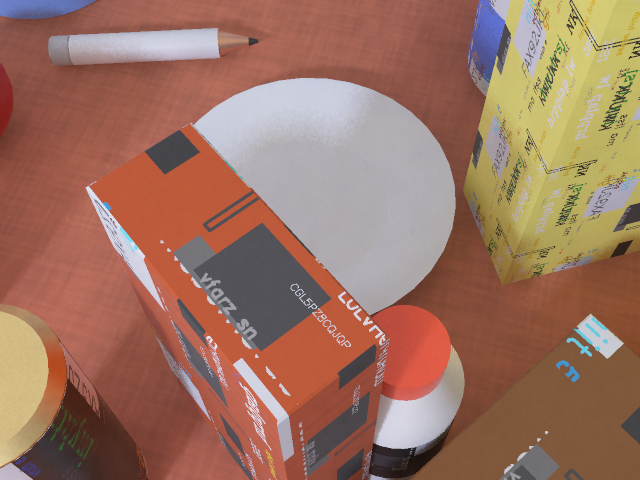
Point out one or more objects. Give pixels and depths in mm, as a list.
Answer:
- box [245,314]: 210 mm

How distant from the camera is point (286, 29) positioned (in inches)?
19.07

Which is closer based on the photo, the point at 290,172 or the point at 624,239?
the point at 624,239

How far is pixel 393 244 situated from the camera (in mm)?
403

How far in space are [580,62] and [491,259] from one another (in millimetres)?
154

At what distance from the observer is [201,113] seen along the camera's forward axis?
1.491 feet

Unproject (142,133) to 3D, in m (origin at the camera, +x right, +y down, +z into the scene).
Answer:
(-0.096, -0.058, 0.448)

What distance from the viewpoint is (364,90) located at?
44.0 centimetres

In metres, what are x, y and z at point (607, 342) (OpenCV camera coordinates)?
(0.106, 0.038, 0.306)

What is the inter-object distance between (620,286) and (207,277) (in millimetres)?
254

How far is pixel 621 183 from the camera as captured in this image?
1.116 feet

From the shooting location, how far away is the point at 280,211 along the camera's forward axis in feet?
1.372

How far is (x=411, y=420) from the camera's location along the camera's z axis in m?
0.288

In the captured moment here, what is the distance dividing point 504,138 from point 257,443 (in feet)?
0.573

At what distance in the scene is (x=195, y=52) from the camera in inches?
18.22

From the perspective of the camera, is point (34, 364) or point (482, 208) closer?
point (34, 364)

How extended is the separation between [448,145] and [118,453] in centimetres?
23.7

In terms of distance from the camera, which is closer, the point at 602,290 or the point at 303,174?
the point at 602,290
